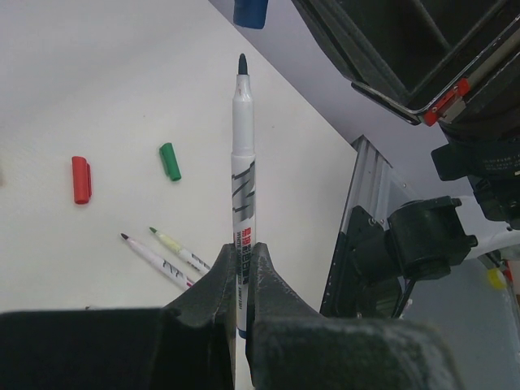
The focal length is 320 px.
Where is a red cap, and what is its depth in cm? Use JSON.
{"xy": [80, 166], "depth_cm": 27.0}
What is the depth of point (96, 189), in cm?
27.9
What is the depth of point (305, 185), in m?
0.472
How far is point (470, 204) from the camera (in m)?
0.355
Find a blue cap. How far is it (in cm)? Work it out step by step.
Pixel: (249, 12)
Edge pixels: (233, 14), (265, 14)
Span in pixels = 265 - 233 = 32 px
Real span ≈ 1.0 cm
Distance = focal length × real span / span in pixels = 320 × 1.0 / 32 = 10.0 cm
